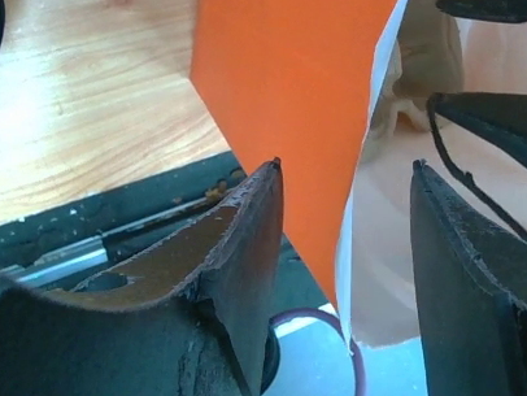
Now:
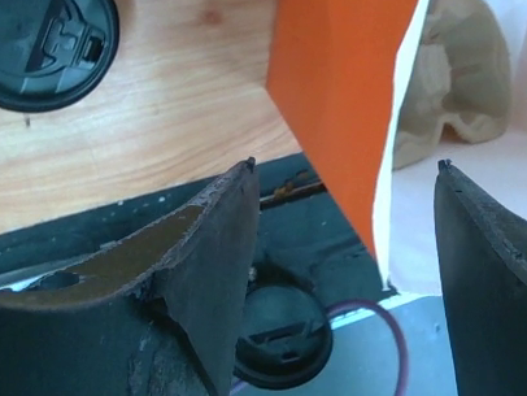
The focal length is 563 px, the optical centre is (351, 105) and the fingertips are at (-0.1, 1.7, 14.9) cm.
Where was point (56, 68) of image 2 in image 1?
out of view
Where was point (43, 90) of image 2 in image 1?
out of view
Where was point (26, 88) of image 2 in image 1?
out of view
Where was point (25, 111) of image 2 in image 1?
out of view
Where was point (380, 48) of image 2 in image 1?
[354, 28]
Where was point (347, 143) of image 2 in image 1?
[304, 138]
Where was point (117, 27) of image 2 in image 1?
[0, 13]
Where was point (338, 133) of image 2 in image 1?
[291, 127]
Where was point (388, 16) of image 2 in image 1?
out of view
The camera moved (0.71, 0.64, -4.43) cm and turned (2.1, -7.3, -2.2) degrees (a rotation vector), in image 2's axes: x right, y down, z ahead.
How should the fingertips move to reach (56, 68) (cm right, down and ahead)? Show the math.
Same point in image 1: out of view, so can't triangulate
Estimated depth ≈ 32.9 cm
Right of the camera ≈ -17.4 cm
Down from the camera ≈ -2.2 cm
Offset = (right, down, depth) - fingertips = (-17.4, -2.2, 32.9) - (-0.1, 1.7, 14.9) = (-17.3, -3.9, 18.0) cm
If I closed now, would that point be between the fingertips? no
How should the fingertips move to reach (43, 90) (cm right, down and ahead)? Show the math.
Same point in image 1: out of view, so can't triangulate
Estimated depth ≈ 33.1 cm
Right of the camera ≈ -18.3 cm
Down from the camera ≈ -0.9 cm
Offset = (right, down, depth) - fingertips = (-18.3, -0.9, 33.1) - (-0.1, 1.7, 14.9) = (-18.2, -2.6, 18.2) cm
If I closed now, would that point be between the fingertips? no
